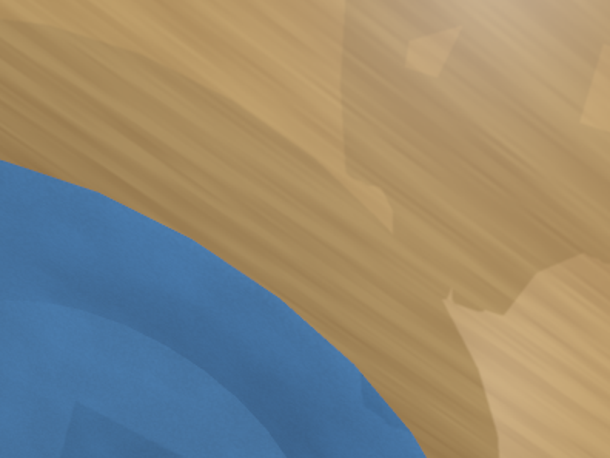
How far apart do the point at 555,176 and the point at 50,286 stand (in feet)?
0.366

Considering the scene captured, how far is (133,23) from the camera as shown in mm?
138

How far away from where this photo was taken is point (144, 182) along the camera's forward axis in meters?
0.155

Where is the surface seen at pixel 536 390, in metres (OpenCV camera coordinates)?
(0.048, 0.034, 0.148)

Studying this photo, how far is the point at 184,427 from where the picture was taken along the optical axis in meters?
0.184

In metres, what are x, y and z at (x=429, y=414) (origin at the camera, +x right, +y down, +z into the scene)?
(0.028, 0.041, 0.161)

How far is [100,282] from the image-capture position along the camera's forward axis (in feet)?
0.524

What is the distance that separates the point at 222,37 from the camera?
134mm

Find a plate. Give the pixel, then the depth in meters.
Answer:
(114, 387), 0.185 meters

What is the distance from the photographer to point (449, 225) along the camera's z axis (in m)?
0.136

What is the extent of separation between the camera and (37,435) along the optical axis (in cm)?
20.6

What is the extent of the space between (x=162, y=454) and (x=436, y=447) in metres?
0.073

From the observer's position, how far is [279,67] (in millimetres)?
133
